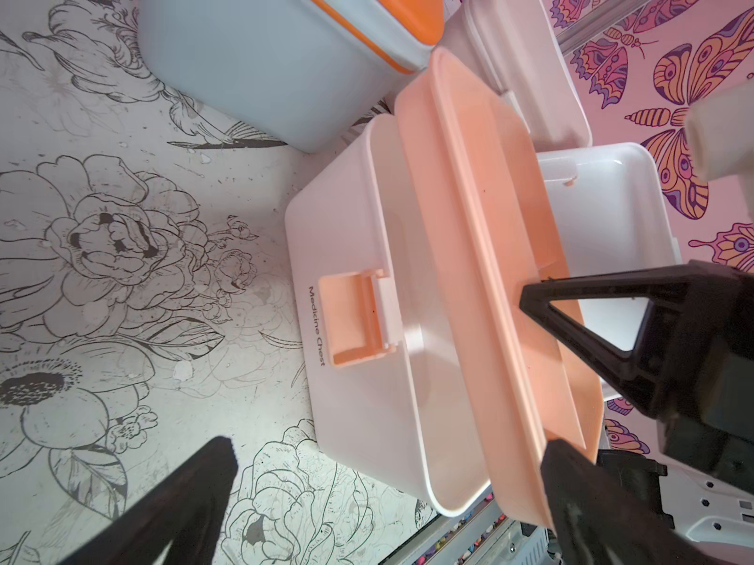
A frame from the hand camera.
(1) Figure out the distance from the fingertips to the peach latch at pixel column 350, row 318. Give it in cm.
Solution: 8.2
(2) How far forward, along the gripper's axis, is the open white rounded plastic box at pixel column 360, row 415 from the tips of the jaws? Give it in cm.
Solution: 7.7
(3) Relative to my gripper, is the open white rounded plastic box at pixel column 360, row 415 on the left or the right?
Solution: left
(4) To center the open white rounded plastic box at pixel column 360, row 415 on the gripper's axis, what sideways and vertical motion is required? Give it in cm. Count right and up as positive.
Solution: -1.9, -7.3
